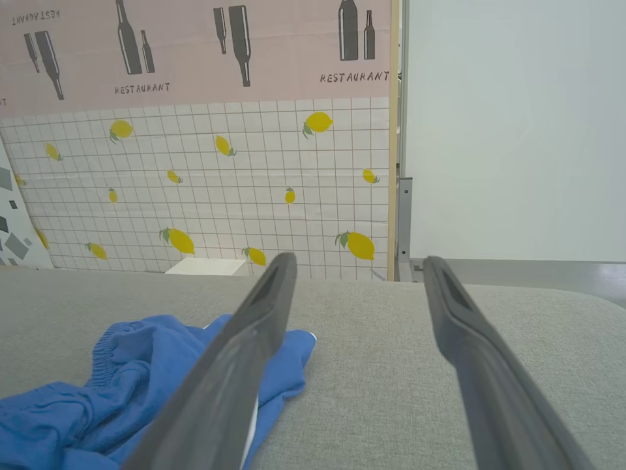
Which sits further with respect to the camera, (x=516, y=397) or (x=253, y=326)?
(x=253, y=326)

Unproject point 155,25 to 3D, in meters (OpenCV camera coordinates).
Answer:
(-0.403, -0.540, 0.856)

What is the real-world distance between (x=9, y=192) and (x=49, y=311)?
105.4 centimetres

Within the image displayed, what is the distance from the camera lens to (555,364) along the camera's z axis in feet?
0.914

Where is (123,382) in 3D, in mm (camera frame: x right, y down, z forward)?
(-141, 111, 256)

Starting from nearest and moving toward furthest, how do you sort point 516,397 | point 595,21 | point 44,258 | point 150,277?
point 516,397 < point 150,277 < point 595,21 < point 44,258

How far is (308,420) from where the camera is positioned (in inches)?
10.10

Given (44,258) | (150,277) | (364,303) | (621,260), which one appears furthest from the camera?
(44,258)

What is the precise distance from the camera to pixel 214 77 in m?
0.875

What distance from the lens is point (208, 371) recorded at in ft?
0.233

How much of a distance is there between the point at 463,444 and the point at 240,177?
2.852 feet

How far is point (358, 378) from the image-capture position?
289mm

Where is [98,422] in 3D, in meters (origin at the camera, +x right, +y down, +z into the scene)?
(-0.142, 0.125, 0.227)

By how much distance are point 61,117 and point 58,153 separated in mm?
119

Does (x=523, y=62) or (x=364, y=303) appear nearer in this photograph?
(x=364, y=303)

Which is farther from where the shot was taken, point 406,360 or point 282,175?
point 282,175

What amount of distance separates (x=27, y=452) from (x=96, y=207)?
3.657ft

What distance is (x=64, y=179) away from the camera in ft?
3.652

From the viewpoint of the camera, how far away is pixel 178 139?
3.165ft

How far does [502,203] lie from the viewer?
97.2cm

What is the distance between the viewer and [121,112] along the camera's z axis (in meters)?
0.974

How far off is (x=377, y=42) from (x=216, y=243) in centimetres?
74.0

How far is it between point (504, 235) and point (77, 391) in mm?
1112
